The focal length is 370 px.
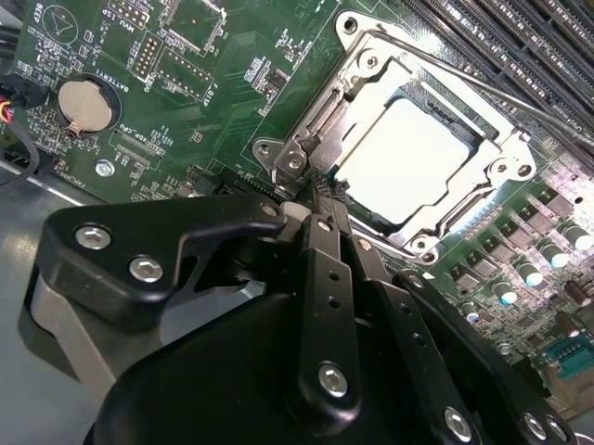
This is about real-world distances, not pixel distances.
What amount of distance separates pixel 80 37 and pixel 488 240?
0.618ft

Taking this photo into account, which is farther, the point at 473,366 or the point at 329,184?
the point at 329,184

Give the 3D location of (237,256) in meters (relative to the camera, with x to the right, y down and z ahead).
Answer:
(-0.017, 0.010, 0.107)

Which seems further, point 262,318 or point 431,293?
point 431,293

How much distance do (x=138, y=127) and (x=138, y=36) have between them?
0.111 ft

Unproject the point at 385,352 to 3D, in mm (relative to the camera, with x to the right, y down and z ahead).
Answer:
(20, 30, 82)

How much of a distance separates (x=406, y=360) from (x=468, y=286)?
120 millimetres

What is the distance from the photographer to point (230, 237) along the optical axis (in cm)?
9.9

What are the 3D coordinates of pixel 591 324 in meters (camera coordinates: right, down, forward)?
(0.151, 0.053, 0.185)

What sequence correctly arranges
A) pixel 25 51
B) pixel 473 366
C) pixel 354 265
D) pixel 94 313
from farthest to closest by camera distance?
1. pixel 25 51
2. pixel 354 265
3. pixel 473 366
4. pixel 94 313

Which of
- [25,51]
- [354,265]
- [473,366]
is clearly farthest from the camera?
[25,51]

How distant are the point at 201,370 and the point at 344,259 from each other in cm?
6.8

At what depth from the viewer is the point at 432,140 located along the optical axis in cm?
14.0

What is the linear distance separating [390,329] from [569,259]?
14.3 cm

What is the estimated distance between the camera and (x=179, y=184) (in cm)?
16.1

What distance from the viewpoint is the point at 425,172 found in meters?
0.147

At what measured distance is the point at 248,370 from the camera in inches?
2.56

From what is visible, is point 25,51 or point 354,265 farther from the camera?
point 25,51

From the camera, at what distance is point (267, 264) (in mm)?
111

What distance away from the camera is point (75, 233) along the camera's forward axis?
7.0 cm

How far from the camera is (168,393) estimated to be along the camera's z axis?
0.181 feet

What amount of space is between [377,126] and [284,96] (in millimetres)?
37

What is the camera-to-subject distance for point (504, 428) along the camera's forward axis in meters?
0.077
